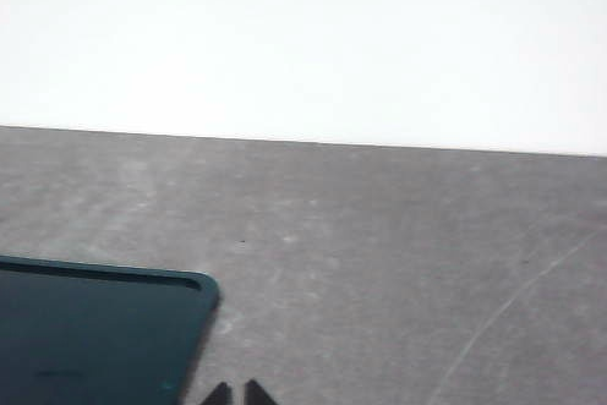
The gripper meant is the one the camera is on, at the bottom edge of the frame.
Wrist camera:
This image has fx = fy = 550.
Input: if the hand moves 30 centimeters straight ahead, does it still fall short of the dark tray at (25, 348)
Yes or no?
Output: No
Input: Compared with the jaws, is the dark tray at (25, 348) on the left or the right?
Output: The answer is left.
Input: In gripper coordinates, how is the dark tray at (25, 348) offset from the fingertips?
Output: It's 13.0 centimeters left, 9.8 centimeters down and 19.8 centimeters forward in the gripper's frame.
